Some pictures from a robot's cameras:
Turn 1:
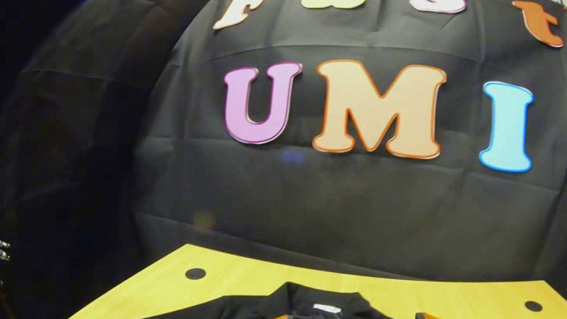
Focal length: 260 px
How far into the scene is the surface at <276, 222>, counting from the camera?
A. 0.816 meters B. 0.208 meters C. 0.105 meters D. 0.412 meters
A. 0.816 meters

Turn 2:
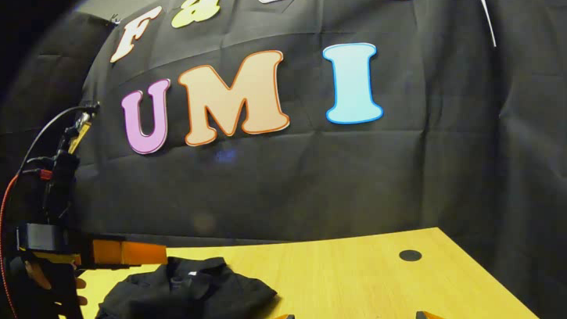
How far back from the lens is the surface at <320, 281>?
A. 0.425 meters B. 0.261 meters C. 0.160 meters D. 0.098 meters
A. 0.425 meters

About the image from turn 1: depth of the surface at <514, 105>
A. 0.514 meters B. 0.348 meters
A. 0.514 meters

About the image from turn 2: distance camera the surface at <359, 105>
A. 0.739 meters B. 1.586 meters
A. 0.739 meters

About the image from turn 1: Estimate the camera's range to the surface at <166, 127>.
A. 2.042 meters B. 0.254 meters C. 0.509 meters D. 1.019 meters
D. 1.019 meters

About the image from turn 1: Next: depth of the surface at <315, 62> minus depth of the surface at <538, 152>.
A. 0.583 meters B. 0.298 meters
B. 0.298 meters

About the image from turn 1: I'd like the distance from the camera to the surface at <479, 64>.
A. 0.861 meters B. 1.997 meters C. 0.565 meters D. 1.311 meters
C. 0.565 meters

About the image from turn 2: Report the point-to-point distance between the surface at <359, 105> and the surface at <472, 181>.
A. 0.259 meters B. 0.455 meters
B. 0.455 meters

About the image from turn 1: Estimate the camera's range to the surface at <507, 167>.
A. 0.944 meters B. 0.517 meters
B. 0.517 meters

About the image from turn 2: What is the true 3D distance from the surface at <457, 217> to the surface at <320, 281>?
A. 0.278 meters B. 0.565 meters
B. 0.565 meters

